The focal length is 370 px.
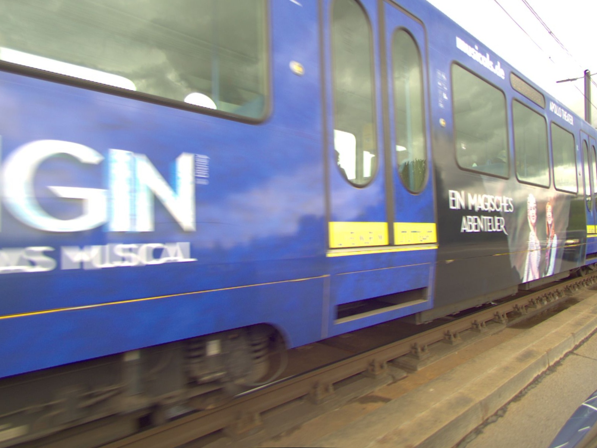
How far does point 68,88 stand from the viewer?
5.10ft

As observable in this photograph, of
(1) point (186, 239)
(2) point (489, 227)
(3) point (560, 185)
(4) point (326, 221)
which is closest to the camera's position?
(1) point (186, 239)

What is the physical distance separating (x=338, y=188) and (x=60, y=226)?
1.74 metres

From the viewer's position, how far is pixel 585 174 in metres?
7.21

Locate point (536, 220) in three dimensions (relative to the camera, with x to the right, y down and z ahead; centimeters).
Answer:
(335, -5, 524)

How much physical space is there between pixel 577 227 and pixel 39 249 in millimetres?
7978

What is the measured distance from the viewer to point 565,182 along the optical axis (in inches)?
280

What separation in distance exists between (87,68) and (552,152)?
6722mm

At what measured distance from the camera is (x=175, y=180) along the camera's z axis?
182 centimetres

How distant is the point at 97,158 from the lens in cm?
160

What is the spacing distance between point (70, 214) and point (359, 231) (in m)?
1.86

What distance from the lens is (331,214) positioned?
2559mm

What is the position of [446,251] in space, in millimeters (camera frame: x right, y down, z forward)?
(1394, 248, 3507)

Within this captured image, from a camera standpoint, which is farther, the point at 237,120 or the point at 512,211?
the point at 512,211

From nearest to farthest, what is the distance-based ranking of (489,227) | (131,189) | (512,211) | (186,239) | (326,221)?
(131,189) < (186,239) < (326,221) < (489,227) < (512,211)

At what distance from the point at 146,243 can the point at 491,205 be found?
3937mm

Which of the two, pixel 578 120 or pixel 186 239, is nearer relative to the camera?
pixel 186 239

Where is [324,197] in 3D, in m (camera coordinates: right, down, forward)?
(0.18, -0.18, 2.56)

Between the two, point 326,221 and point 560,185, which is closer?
point 326,221

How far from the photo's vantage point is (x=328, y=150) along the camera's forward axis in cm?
251

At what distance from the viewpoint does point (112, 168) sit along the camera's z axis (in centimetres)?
167

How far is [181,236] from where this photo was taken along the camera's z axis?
6.05 ft

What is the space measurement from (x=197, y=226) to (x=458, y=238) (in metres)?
2.77
